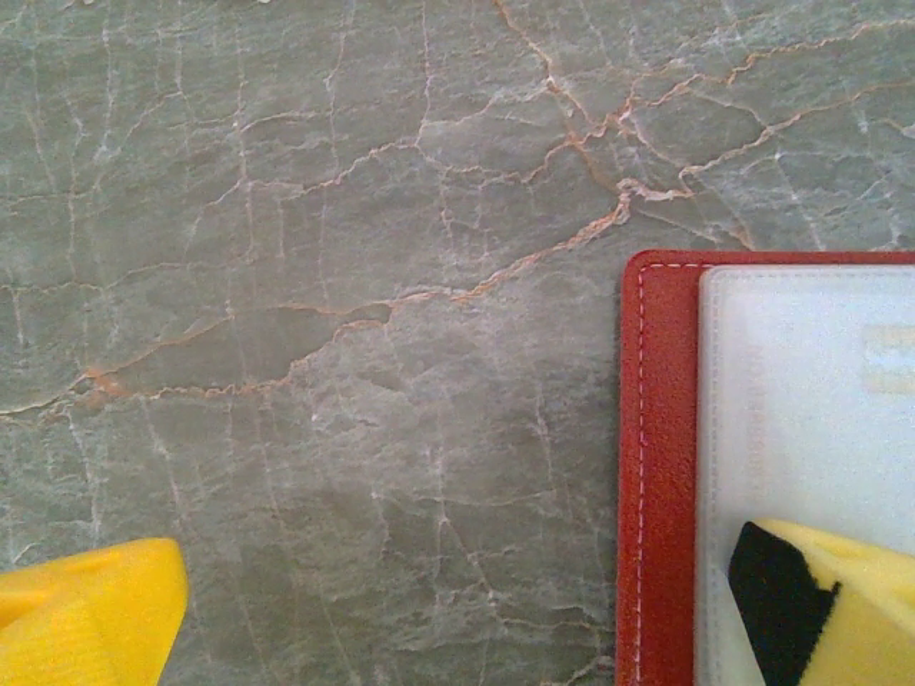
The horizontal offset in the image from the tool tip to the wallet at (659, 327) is 3.9 centimetres right.
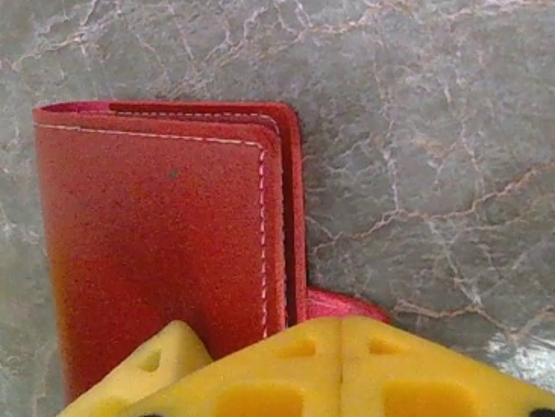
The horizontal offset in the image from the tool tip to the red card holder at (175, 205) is 3.6 centimetres left.
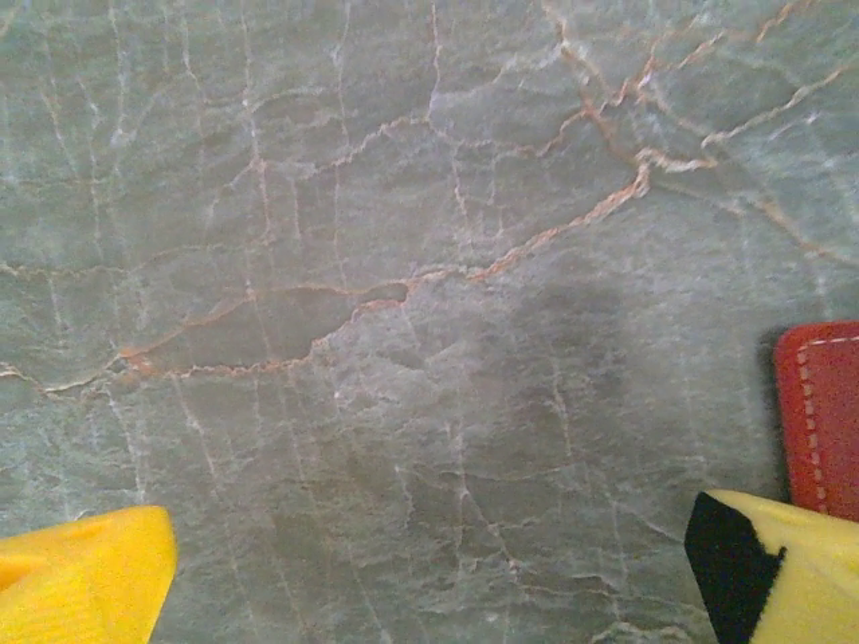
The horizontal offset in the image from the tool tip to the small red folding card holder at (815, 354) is 6.8 centimetres right.
